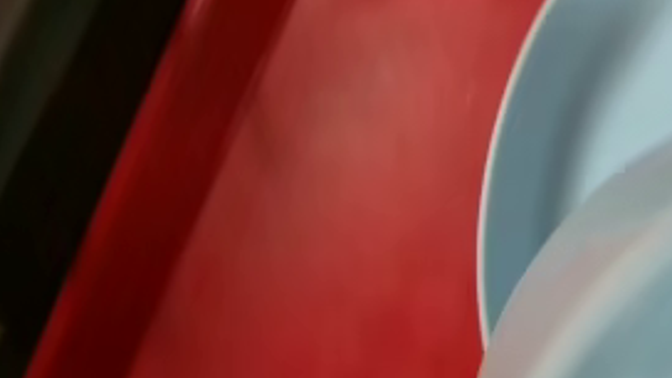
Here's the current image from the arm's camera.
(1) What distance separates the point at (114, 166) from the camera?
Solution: Approximately 20.6 cm.
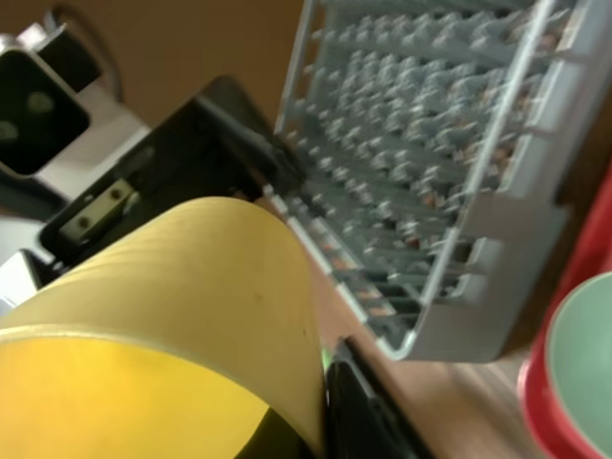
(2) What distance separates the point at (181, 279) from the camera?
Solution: Approximately 7.8 cm.
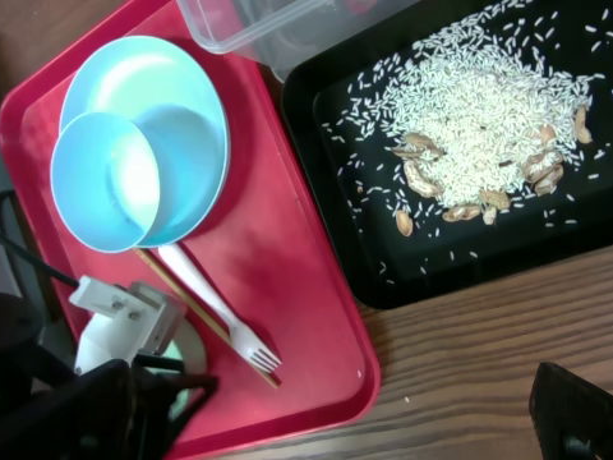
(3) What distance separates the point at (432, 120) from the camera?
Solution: Approximately 29.6 cm.
